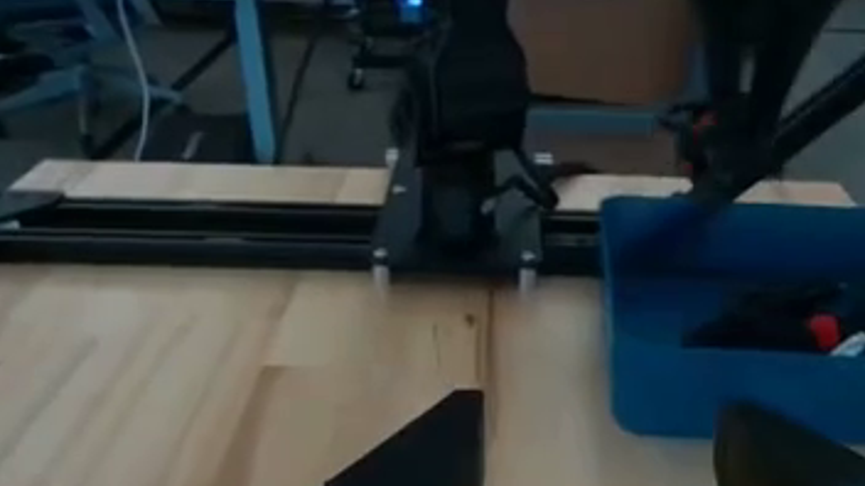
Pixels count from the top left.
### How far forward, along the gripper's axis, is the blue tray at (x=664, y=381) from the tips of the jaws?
29.8 cm

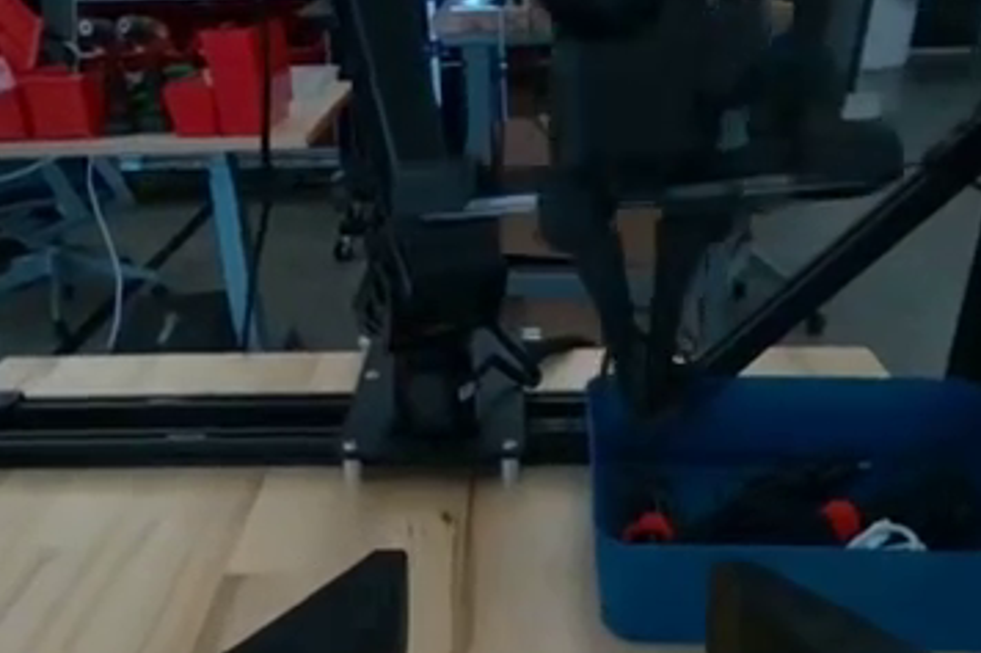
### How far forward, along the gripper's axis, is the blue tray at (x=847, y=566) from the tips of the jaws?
28.4 cm

